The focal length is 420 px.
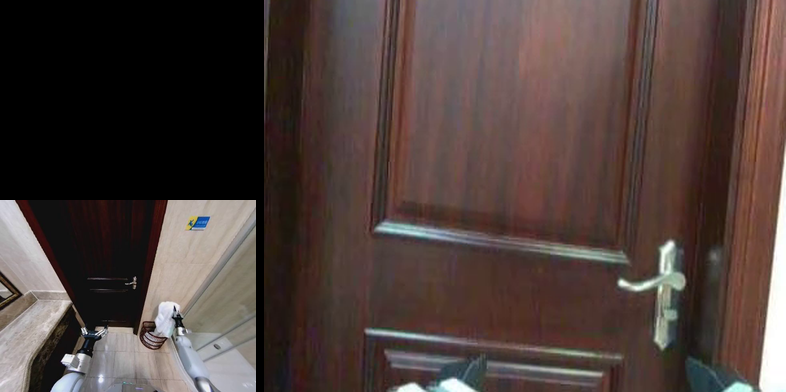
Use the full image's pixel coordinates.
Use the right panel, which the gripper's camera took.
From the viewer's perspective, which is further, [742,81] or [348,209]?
[348,209]

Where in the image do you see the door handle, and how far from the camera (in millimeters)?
[656,289], 720 millimeters

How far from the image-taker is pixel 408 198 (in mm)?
717

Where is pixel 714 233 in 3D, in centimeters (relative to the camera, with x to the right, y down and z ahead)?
(31.4, 4.6, 67.5)

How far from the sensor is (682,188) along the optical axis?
0.730 m

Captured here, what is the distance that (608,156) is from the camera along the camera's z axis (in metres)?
0.729

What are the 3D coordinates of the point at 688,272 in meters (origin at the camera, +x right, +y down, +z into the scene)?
(0.288, 0.100, 0.719)

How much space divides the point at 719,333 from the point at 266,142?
696 millimetres

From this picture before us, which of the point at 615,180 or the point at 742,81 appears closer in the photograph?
the point at 742,81

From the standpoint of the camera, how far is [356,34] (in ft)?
2.343

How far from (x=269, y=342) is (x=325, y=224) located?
15.1 cm

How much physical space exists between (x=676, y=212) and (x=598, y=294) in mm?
176

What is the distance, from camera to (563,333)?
720mm

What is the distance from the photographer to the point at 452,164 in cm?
72.0

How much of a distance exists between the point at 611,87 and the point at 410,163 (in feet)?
1.149

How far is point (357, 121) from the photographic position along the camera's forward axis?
713 millimetres

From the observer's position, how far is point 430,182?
718 millimetres
